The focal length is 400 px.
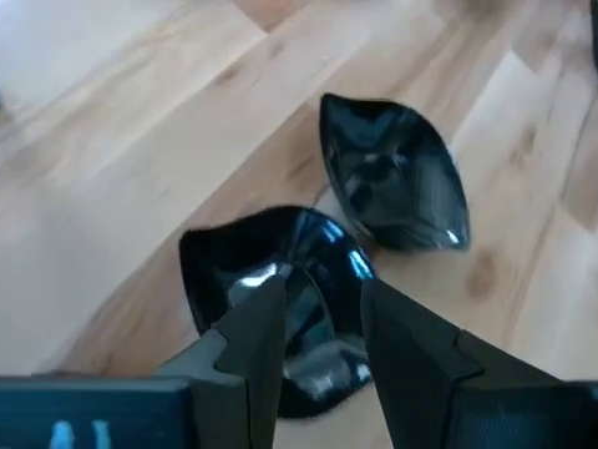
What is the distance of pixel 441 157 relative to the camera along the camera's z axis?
9.09 inches

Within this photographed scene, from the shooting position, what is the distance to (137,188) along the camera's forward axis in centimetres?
18.5

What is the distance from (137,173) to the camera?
187mm

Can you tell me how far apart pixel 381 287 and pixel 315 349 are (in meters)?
0.092

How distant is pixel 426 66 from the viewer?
0.961ft

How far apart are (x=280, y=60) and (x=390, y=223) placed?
118 millimetres

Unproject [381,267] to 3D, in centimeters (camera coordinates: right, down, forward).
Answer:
(4.5, 2.4, 22.2)

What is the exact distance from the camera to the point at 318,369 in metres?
0.177

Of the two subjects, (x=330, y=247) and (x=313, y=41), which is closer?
(x=330, y=247)

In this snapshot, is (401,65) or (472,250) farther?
(401,65)

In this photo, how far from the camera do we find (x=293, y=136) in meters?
0.228

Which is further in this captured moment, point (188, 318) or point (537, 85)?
point (537, 85)

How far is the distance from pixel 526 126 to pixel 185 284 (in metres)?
0.286

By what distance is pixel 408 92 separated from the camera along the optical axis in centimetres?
27.7

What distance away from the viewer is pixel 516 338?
242 mm

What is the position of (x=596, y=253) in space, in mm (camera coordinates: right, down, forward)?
(219, 22, 298)

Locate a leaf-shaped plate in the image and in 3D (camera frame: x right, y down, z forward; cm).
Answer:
(391, 175), at (5.1, -2.7, 22.2)

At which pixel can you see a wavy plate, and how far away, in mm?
(264, 255), 187 mm

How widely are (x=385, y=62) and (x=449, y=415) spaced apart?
260 mm
